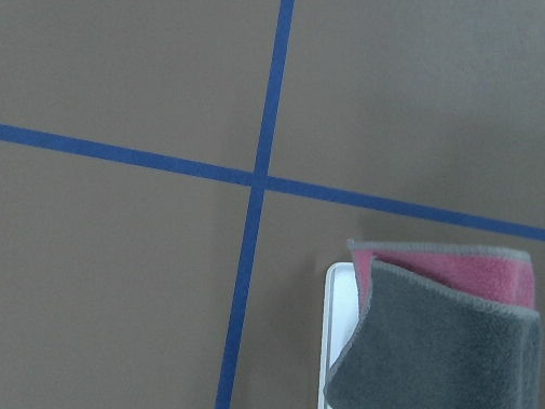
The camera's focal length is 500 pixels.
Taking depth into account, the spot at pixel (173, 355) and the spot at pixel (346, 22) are 27.1 cm apart.
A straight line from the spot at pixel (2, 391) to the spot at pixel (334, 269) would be 22.3 cm long.
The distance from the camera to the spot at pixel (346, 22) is 37.6 cm.
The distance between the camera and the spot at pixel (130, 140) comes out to 33.4 cm.
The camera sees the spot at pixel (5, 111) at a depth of 31.7 cm.
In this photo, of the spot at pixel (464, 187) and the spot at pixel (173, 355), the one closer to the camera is the spot at pixel (173, 355).
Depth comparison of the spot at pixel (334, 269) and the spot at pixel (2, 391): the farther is the spot at pixel (334, 269).
